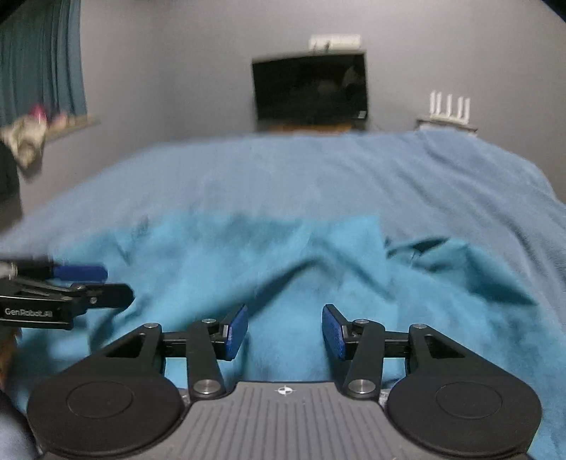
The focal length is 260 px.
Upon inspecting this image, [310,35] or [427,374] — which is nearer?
[427,374]

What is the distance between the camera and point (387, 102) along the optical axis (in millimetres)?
1596

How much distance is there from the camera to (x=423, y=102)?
1.505 meters

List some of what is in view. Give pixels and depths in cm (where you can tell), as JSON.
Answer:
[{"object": "dark television", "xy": [309, 88], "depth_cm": 164.2}, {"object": "grey wall", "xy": [169, 81]}, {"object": "blue-blanketed bed", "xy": [318, 170]}, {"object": "crumpled teal garment", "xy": [268, 268]}]

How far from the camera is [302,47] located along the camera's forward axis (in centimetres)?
155.2

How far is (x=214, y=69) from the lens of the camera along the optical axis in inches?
71.42

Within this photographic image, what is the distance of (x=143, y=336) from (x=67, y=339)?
0.265m

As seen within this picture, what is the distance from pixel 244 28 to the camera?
1.555m

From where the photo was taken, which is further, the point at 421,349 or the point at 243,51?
the point at 243,51

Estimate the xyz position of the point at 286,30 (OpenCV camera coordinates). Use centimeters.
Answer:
(2.6, -162.2, 149.6)

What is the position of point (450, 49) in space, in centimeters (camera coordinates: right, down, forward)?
(120.1, -140.9, 119.4)

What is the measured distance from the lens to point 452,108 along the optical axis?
144.4cm

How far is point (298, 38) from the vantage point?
4.970 feet

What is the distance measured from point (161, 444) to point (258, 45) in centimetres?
225.6

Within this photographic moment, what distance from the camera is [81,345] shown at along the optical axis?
221 millimetres

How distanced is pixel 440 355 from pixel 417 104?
2.020 m

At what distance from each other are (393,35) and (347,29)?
33.6cm

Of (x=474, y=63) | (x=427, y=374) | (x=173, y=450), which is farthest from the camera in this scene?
(x=474, y=63)
